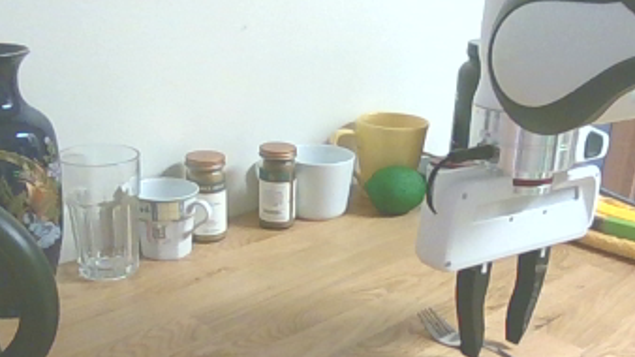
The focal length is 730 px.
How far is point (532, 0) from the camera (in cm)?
45.0
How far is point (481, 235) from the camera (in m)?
0.602
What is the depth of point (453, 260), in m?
0.591
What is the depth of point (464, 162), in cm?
58.6
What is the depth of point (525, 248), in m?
0.680
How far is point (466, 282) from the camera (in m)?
0.633
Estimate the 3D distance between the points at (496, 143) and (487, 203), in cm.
4.9
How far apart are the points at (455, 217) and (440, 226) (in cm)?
1.4
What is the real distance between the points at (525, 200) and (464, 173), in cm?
7.9
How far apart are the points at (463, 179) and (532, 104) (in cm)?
11.6
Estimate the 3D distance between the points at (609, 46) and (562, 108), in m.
0.045
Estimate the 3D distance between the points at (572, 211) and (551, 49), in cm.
25.5
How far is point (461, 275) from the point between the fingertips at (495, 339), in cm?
9.1
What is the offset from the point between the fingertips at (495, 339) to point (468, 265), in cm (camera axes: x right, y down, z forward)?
-3.8, -6.8, -6.9
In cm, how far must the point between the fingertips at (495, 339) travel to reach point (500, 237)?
11.7
